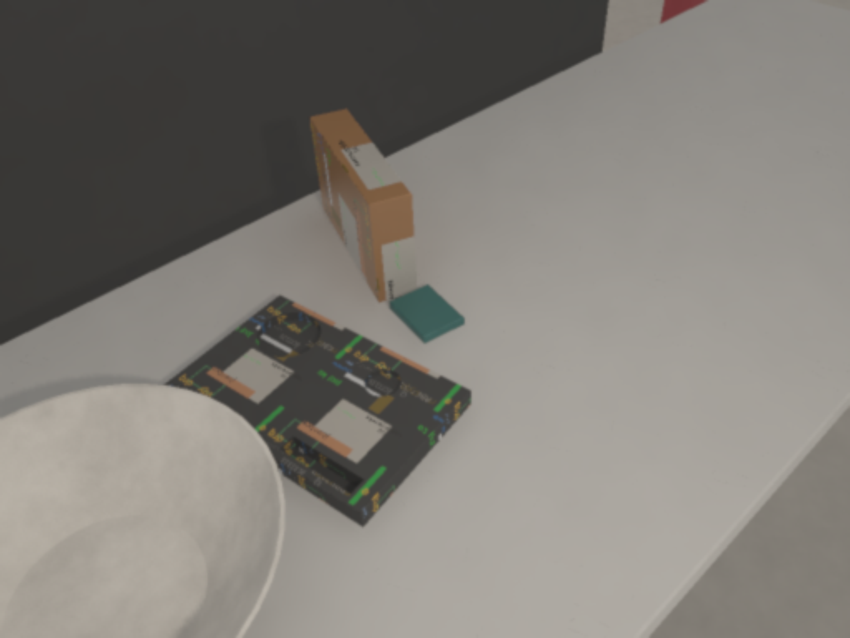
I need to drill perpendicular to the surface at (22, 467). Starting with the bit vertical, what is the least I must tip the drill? 50 degrees.
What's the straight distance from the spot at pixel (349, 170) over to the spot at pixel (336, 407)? 21 centimeters.
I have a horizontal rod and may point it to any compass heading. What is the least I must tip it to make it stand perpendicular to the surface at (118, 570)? 90 degrees.
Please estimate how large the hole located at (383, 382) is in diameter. 3 centimeters.
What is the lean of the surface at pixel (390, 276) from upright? 0 degrees.
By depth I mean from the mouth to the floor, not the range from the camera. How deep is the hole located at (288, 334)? 1 centimeter.
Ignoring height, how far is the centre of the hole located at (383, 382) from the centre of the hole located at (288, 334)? 10 centimeters.
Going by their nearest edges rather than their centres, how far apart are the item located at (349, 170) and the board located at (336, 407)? 5 centimeters.
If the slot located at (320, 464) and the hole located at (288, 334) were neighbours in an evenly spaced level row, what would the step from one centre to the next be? 14 centimeters.
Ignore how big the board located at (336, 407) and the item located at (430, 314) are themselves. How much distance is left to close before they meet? 3 centimeters.
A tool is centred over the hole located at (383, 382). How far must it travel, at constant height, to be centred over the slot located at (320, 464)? 9 centimeters.
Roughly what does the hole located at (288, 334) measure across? 5 centimeters.
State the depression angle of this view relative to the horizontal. 42 degrees.
